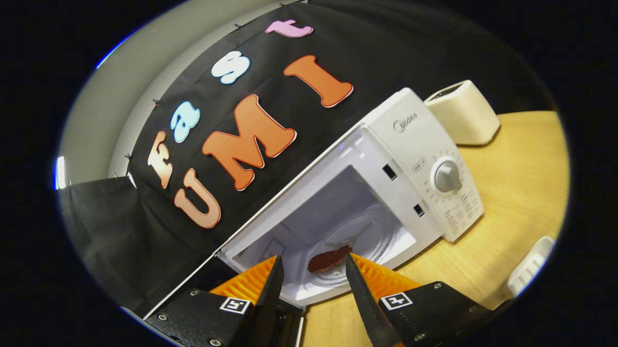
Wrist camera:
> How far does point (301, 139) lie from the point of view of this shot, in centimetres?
Around 63 centimetres.
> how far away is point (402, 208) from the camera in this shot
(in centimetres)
Around 20 centimetres.
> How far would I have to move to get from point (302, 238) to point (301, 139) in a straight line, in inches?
Around 16 inches.
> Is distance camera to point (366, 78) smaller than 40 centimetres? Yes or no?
No.
